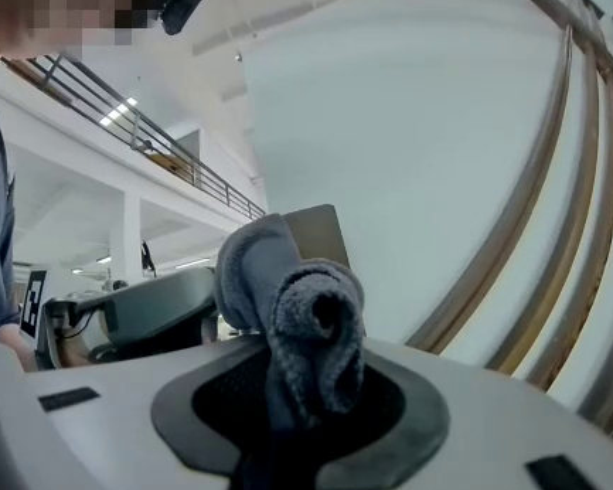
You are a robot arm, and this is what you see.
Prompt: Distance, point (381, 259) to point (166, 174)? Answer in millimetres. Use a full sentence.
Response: The 3D distance between point (381, 259) and point (166, 174) comes to 3160 mm.

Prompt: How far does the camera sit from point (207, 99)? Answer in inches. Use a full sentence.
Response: The distance from the camera to point (207, 99) is 190.5 in.

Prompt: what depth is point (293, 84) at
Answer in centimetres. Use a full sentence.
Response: Point (293, 84) lies at roughly 57.9 cm from the camera.

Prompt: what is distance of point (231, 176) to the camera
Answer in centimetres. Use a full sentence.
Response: Point (231, 176) sits 605.3 cm from the camera.

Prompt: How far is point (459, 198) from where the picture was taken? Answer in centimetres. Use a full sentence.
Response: In this image, the depth of point (459, 198) is roughly 45.7 cm.

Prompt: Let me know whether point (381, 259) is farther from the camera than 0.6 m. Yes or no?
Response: No.

